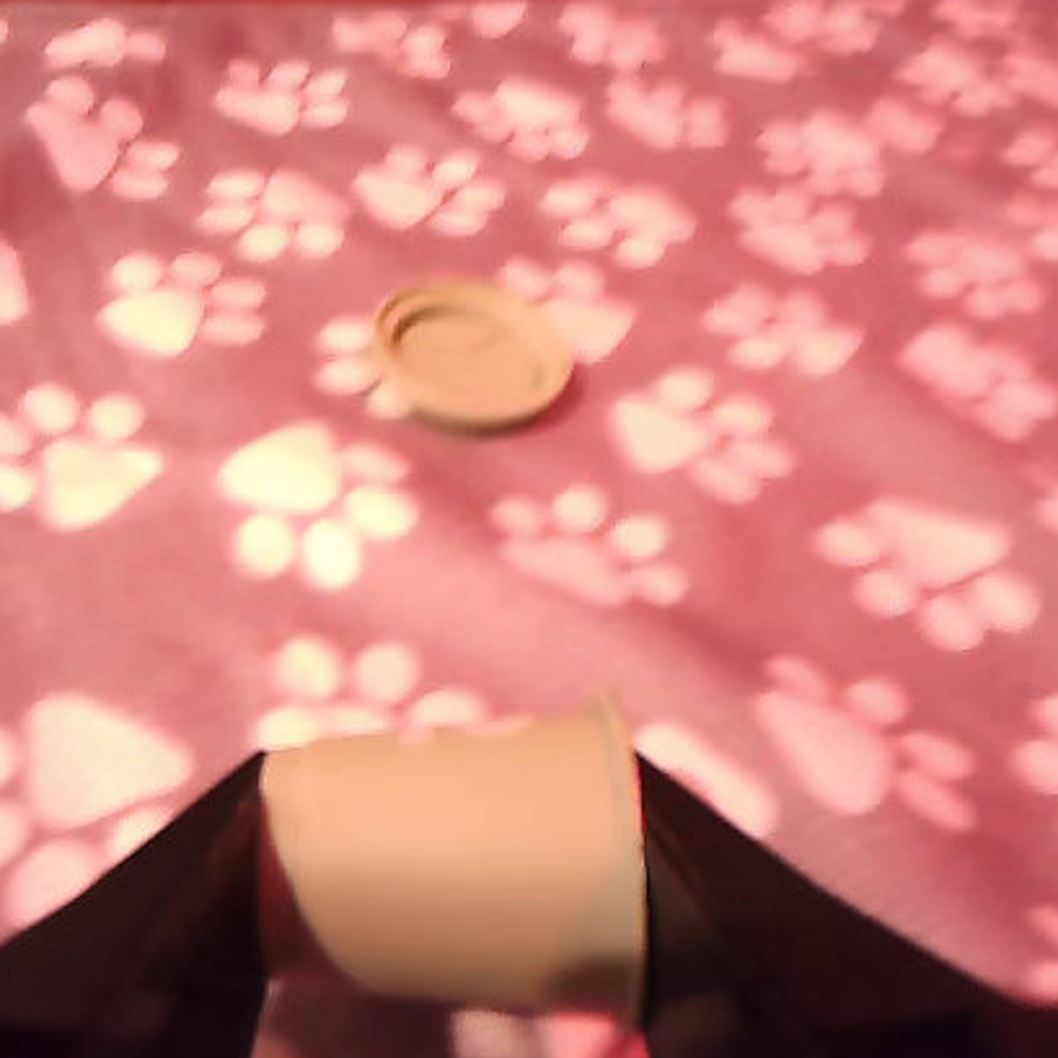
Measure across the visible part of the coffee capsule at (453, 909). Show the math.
Physical size ≈ 2.7 cm
Edges: (450, 730), (455, 1007)
Size in the image = sqrt((455 - 450)^2 + (1007 - 730)^2) = 277 px
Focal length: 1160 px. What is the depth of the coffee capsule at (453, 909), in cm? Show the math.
Depth = focal length * physical size / size in the image = 1160 * 2.7 / 277 = 11.3 cm
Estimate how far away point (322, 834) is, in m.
0.114
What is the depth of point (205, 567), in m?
0.177
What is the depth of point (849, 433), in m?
0.222
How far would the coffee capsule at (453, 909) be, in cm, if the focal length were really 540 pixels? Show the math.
Depth = focal length * physical size / size in the image = 540 * 2.7 / 277 = 5.3 cm
